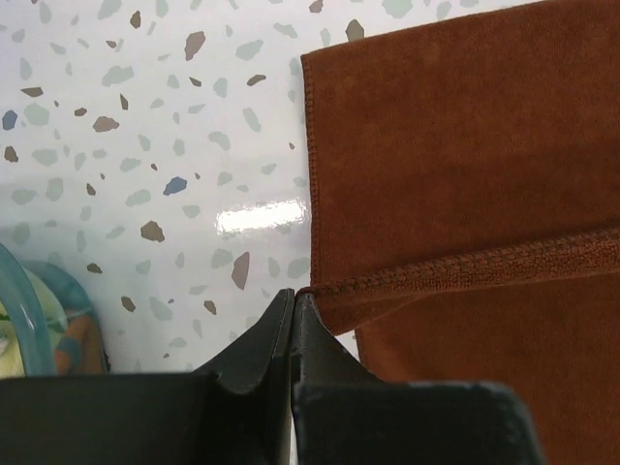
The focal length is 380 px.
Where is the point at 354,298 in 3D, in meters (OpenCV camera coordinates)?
(0.016, 0.026, 0.157)

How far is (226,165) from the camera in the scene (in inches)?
10.71

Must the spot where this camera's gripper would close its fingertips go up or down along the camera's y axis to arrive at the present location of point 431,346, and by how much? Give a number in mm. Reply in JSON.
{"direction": "down", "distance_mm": 50}

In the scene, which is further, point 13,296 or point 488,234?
point 488,234

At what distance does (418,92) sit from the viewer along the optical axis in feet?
0.811

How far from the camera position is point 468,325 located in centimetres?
25.1

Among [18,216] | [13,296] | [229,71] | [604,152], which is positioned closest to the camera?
[13,296]

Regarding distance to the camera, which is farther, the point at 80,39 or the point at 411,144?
the point at 80,39

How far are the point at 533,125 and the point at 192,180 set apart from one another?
0.767ft

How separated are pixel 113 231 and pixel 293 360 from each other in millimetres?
253

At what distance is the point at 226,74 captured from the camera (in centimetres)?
27.0

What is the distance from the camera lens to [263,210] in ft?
0.887

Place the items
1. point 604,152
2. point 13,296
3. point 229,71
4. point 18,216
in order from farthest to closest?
1. point 18,216
2. point 229,71
3. point 604,152
4. point 13,296

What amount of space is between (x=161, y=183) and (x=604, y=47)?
30.7 cm

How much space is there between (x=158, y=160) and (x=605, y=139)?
301 mm

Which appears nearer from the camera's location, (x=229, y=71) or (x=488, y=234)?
(x=488, y=234)

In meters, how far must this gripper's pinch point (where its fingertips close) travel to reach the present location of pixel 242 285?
0.135

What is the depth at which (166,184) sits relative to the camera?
0.913ft

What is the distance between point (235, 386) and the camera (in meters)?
0.064

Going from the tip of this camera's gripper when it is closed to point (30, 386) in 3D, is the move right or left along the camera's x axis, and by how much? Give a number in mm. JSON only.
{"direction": "left", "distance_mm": 17}

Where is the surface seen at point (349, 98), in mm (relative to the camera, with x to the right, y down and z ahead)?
(22, -92, 254)

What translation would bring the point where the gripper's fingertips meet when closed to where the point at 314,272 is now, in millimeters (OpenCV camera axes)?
(7, 1, 110)

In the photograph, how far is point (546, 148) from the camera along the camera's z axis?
9.32 inches

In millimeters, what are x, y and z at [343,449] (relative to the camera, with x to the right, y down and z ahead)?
(2, 17, 30)

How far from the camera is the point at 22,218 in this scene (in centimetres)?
29.3

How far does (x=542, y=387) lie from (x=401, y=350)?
9.4cm

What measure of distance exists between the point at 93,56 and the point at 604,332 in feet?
1.337
